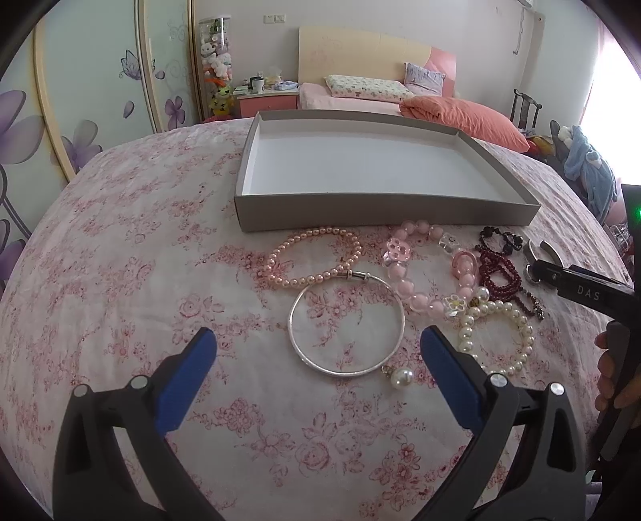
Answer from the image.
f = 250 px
(1) checking depth order, the point at column 198, row 202 or the headboard at column 361, row 52 nearer the camera?
Solution: the point at column 198, row 202
(2) depth from camera for the nightstand at column 267, row 102
Give it in meters.
Solution: 1.55 m
(3) Say the depth of the bed at column 359, row 104. Give it in meters.
Solution: 1.35 m
